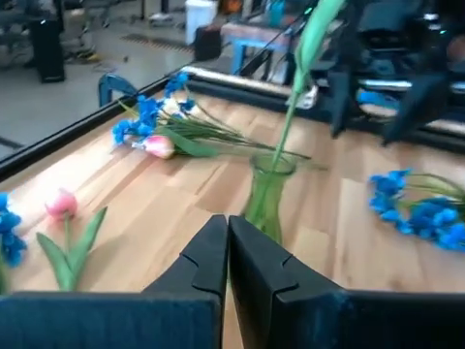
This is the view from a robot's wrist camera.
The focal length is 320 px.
**Keeping the gripper fixed, does the green vase need to slide rightward to come in line with it? Yes or no?**
no

**Would the fingertips undershoot the green vase if the gripper advanced 21 centimetres? Yes or no?**
no

